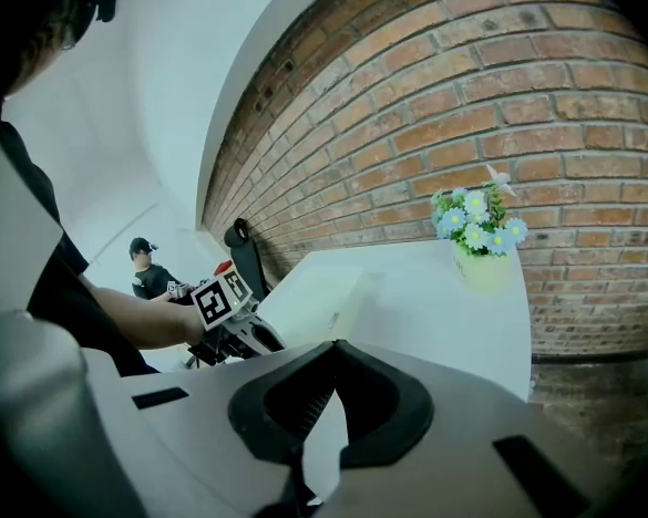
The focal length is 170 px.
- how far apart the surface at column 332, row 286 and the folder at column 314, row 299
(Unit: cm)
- Around 7.4 cm.
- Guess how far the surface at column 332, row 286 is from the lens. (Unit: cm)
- Around 52.8 cm.
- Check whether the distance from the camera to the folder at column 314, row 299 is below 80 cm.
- Yes.
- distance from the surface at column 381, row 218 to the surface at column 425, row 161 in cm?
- Around 21.6 cm.
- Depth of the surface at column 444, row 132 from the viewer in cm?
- Around 25.1 cm.
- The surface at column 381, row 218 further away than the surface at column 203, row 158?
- No.
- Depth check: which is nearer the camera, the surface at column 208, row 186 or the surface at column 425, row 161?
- The surface at column 425, row 161.
